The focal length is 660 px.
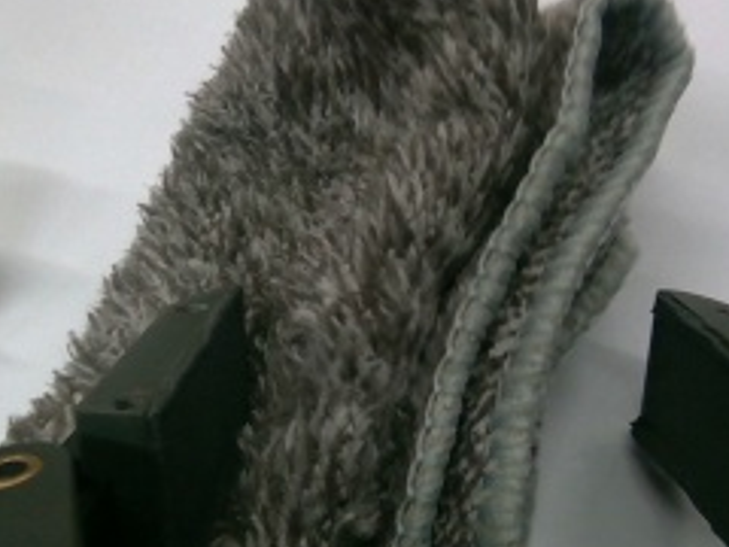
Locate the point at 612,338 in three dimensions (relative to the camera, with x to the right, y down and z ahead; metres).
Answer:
(0.043, 0.011, 0.113)

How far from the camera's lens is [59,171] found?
166mm

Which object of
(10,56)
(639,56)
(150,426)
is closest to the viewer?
(150,426)

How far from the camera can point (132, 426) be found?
2.66 inches

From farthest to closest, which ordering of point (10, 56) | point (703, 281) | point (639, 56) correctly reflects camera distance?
point (10, 56) → point (703, 281) → point (639, 56)

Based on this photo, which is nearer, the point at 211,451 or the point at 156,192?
the point at 211,451

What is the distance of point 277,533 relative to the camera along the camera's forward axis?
84mm

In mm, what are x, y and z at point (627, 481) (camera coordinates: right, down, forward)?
(41, 32, 100)

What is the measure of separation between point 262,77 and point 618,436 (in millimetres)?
87

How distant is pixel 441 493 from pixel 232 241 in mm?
58

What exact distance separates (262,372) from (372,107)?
0.05 meters

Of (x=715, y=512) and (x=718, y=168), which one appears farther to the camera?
(x=718, y=168)

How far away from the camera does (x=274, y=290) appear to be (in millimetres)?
107

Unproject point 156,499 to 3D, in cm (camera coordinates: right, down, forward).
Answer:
(-2.2, 2.4, 6.9)

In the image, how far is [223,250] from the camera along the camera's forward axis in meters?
0.12

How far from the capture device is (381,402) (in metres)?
0.09

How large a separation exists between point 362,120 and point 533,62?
0.03 m

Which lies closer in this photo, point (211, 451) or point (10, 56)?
point (211, 451)

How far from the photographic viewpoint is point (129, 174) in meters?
0.16

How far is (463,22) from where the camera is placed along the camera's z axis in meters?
0.10

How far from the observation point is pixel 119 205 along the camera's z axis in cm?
15.9

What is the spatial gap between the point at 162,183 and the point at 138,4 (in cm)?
8.0

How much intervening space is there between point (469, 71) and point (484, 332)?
39mm
